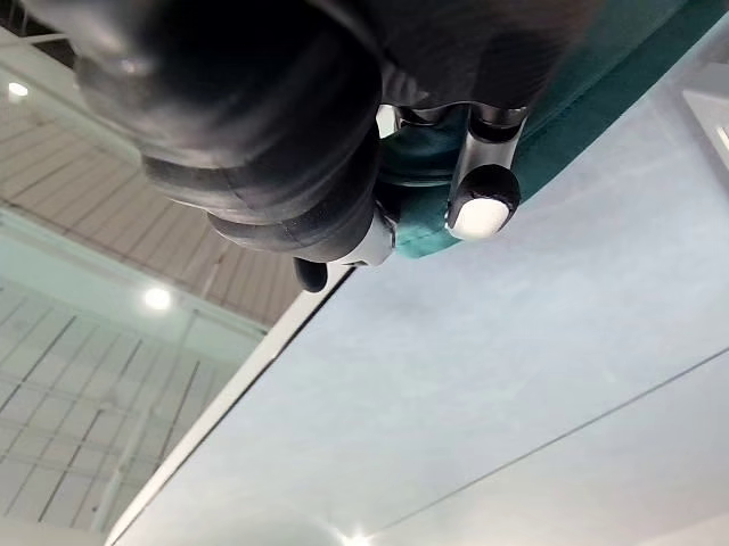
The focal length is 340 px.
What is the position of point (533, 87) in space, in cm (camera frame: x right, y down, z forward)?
(3.9, -4.3, 7.5)

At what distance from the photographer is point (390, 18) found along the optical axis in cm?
5.3

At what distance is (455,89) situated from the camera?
0.073m

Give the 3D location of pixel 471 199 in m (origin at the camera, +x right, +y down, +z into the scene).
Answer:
(0.034, -0.025, 0.103)

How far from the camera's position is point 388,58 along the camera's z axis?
2.39 inches

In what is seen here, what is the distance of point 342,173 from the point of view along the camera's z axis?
0.067 m

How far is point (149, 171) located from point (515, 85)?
75mm

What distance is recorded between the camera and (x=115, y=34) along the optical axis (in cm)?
3.8

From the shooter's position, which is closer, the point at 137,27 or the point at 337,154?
the point at 137,27

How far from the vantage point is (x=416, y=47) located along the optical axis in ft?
0.197

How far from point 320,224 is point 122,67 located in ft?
0.136

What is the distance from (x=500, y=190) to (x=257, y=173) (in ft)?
0.251

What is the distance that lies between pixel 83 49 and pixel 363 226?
6.3 cm

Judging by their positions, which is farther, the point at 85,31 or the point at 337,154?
the point at 337,154

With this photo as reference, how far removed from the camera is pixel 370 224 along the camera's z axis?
104mm

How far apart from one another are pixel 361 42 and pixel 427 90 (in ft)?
0.068

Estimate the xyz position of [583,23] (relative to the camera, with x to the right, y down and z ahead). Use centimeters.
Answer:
(4.2, -4.8, 6.3)

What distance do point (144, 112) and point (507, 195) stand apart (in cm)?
9.4

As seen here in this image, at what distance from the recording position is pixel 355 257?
0.118 m

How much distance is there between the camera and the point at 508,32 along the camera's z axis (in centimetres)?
6.2
